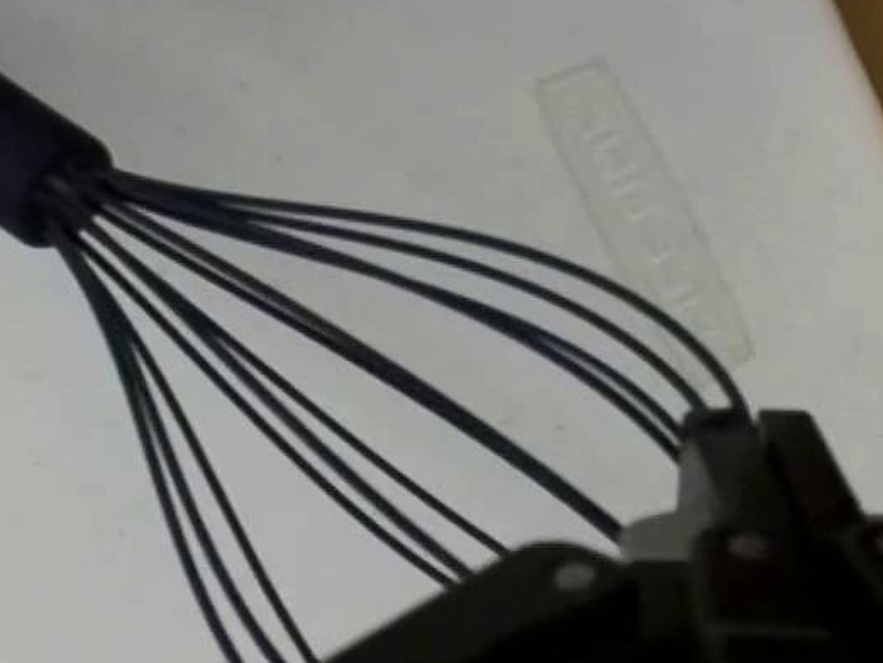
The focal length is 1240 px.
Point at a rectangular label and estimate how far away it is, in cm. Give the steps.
Location: (610, 155)
Edge pixels: (570, 70), (706, 347)
Span in the image = √((706 - 570)² + (347 - 70)²) = 309 px
Real span ≈ 6.9 cm
Distance from the camera = focal length × real span / span in the image = 1240 × 6.9 / 309 = 27.7 cm
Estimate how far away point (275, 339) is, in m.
0.281
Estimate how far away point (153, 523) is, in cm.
29.7
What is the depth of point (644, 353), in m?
0.278
